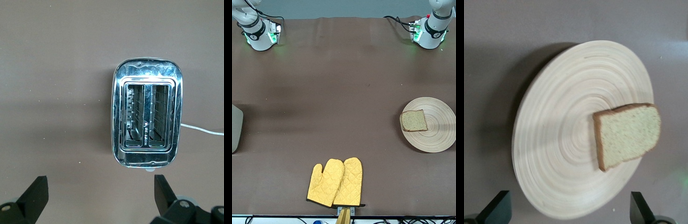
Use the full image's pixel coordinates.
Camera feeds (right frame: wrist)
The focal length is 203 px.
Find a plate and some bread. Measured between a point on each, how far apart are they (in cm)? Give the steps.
Plate: at (556, 146), depth ≈ 32.9 cm
Bread: at (628, 133), depth ≈ 39.5 cm
Gap in the image plane ≈ 13.4 cm
Depth gap = 39.5 - 32.9 = 6.6 cm
Straight-line distance = √(gap in the image plane² + depth gap²) = √(13.4² + 6.6²) = 14.9 cm
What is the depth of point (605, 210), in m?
0.504
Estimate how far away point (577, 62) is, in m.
0.289
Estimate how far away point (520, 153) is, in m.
0.265
